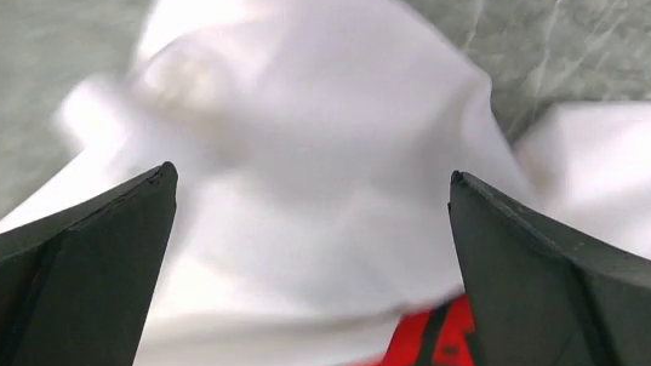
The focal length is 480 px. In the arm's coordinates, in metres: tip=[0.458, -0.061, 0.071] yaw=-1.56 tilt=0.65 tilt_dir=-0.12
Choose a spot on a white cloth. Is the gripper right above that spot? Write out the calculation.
White cloth: pixel (314, 114)
Going straight down, the gripper lands at: (304, 136)
Gap right in the picture ≈ 0.004 m
Gap up in the picture ≈ 0.009 m
Picture right, in the arm's axes = (cos(yaw), sin(yaw)) = (cos(-1.56), sin(-1.56)) = (0.011, -1.000)
Picture up, in the arm's axes = (-sin(yaw), cos(yaw)) = (1.000, 0.011)
Move = gap right × picture right + gap up × picture up = 0.004 × (0.011, -1.000) + 0.009 × (1.000, 0.011) = (0.009, -0.004) m
Target = tip + move = (0.458, -0.061) + (0.009, -0.004) = (0.467, -0.065) m
Length of the move = √(0.009² + (-0.004)²) = 0.010 m
Lined up (within 0.02 m)? 0.010 < 0.02, so yes
